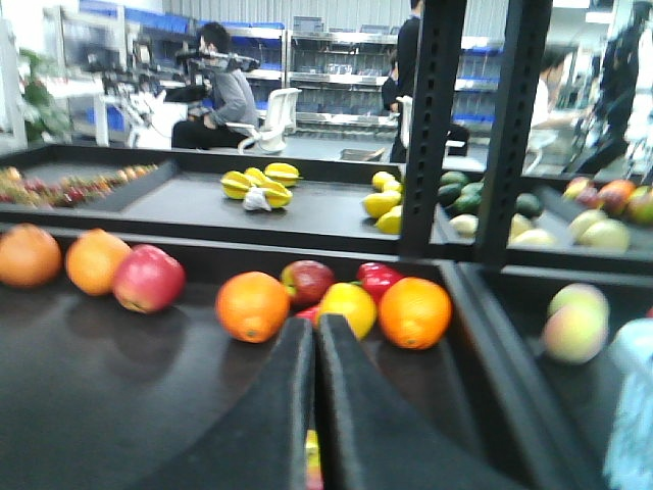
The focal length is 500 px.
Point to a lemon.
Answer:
(347, 307)

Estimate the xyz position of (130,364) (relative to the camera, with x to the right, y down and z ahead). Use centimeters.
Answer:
(-22.0, 16.8, 60.3)

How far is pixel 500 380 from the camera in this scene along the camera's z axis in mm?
511

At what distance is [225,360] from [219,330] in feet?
0.249

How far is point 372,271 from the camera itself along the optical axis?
0.764m

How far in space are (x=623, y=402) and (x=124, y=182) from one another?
124.3cm

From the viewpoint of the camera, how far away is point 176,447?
0.479 metres

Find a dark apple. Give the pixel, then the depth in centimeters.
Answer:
(307,281), 73.3 centimeters

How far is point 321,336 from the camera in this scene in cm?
10.7

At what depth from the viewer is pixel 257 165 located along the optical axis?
1569 mm

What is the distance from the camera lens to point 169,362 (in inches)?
24.12

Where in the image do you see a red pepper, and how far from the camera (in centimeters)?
[380, 279], 74.9 centimeters

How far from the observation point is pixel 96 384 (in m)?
0.563

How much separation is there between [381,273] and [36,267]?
0.513 metres

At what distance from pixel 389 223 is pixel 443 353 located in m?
0.465

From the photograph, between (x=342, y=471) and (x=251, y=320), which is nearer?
(x=342, y=471)

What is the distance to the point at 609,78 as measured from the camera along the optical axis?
2296mm

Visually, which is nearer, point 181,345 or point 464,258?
point 181,345

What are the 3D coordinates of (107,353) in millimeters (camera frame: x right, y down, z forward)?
(-254, 159, 621)

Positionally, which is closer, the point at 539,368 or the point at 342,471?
the point at 342,471
